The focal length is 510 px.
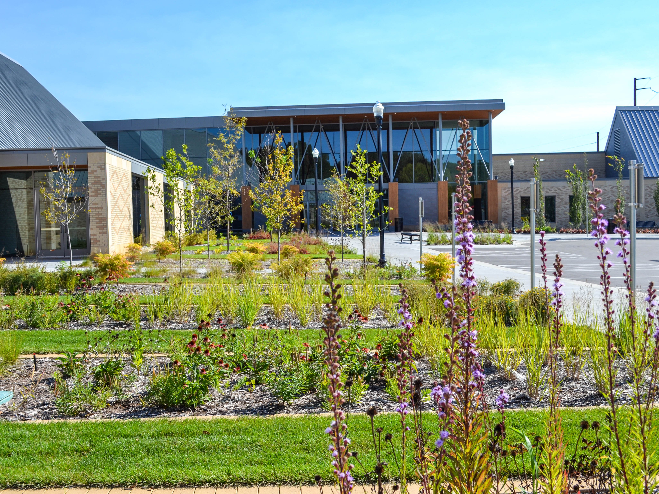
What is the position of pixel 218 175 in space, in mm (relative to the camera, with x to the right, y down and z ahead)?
(-7038, -4570, 32564)

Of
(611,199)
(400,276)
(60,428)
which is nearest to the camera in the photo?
(60,428)

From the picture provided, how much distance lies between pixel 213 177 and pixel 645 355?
25378 mm

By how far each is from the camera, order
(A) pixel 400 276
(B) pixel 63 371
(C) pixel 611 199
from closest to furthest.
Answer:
(B) pixel 63 371
(A) pixel 400 276
(C) pixel 611 199

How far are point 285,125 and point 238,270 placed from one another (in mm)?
31231

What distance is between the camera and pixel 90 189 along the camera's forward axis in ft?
70.6

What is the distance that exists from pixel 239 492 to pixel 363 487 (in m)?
0.93

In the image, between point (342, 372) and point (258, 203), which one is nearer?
point (342, 372)

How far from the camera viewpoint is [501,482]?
3.86 meters

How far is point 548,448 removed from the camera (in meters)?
2.62

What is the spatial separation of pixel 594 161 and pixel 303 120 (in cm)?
2961

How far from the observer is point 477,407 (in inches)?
101

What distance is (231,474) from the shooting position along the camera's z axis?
12.1 ft

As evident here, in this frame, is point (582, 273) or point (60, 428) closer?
point (60, 428)

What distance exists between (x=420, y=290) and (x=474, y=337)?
6.73m

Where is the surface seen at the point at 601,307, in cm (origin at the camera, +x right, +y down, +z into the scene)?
(491, 109, 923)

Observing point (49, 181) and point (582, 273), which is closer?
point (582, 273)

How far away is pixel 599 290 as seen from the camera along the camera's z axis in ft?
36.2

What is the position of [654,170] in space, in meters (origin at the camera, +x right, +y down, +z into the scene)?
(27.70, -6.56, 43.56)

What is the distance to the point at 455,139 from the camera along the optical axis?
140 feet

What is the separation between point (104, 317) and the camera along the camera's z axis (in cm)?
928

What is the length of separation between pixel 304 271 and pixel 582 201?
32.8 meters

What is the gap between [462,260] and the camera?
7.47 ft
